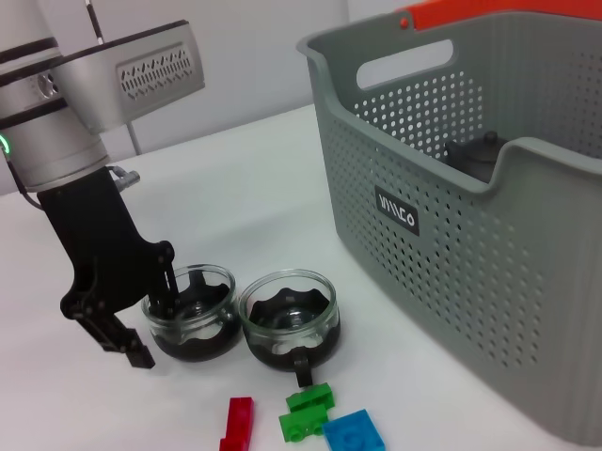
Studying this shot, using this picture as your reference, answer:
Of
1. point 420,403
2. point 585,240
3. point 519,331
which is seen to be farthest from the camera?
point 420,403

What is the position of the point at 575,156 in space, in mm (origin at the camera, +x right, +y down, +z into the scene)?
(118, -32, 252)

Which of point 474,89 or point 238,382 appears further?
point 474,89

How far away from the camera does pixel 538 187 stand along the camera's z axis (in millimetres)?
280

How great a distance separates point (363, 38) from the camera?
54.1 centimetres

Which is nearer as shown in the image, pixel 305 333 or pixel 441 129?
pixel 305 333

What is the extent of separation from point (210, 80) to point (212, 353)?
1.784 feet

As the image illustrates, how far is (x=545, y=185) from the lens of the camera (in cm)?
27.6

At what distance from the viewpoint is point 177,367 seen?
468 millimetres

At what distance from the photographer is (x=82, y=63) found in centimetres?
32.5

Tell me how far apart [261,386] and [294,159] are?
15.67 inches

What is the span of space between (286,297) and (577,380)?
234 mm

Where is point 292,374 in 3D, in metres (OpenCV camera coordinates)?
(-0.011, 0.114, 0.444)

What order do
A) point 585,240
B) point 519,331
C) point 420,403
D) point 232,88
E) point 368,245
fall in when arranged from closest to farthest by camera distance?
point 585,240 → point 519,331 → point 420,403 → point 368,245 → point 232,88

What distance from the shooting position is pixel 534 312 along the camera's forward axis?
323mm

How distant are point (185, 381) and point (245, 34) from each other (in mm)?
591

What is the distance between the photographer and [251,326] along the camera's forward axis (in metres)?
0.435

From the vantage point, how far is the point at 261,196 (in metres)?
0.695

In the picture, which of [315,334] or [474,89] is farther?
[474,89]

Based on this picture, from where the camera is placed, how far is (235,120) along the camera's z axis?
927 mm

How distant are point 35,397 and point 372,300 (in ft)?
0.950

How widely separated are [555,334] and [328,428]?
160 millimetres

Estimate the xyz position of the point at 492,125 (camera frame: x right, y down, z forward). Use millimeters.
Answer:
(205, -114, 634)
